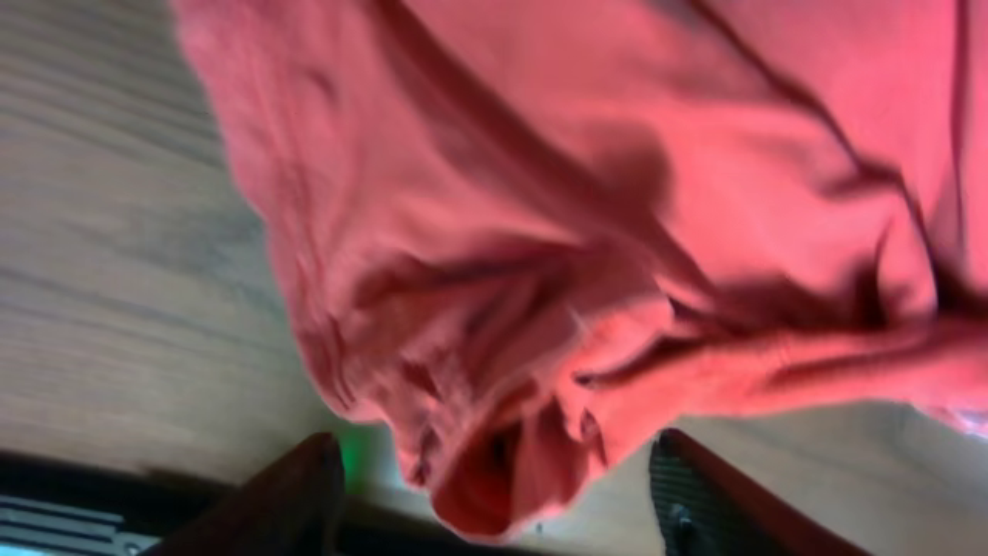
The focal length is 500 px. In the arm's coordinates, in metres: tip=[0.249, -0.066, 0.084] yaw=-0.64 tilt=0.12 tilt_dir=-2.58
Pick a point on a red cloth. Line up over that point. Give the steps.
Red cloth: at (622, 207)
Where the gripper would land: (507, 240)
Gap right in the picture ≈ 0.038 m
Gap up in the picture ≈ 0.009 m
Picture right, in the arm's axes = (cos(yaw), sin(yaw)) = (cos(-0.64), sin(-0.64)) = (0.802, -0.597)
Picture up, in the arm's axes = (-sin(yaw), cos(yaw)) = (0.597, 0.802)
Move = gap right × picture right + gap up × picture up = 0.038 × (0.802, -0.597) + 0.009 × (0.597, 0.802) = (0.036, -0.015) m
Target = tip + move = (0.249, -0.066) + (0.036, -0.015) = (0.285, -0.081) m
Length of the move = √(0.036² + (-0.015)²) = 0.039 m
Lined up already (within 0.02 m)? 0.039 ≥ 0.02, so no
